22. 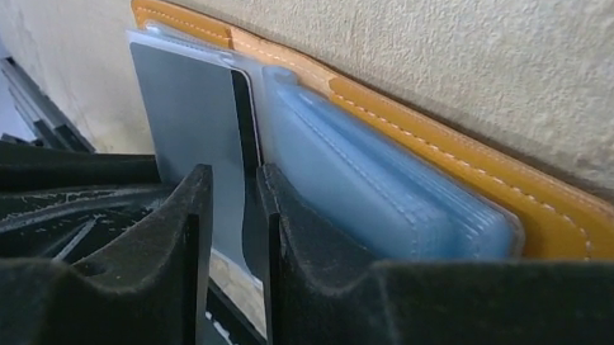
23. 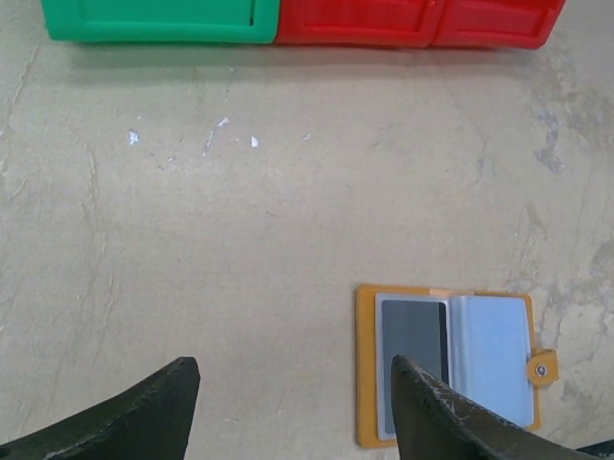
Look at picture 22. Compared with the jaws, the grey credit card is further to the left in the image.
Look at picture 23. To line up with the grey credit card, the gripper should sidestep right.
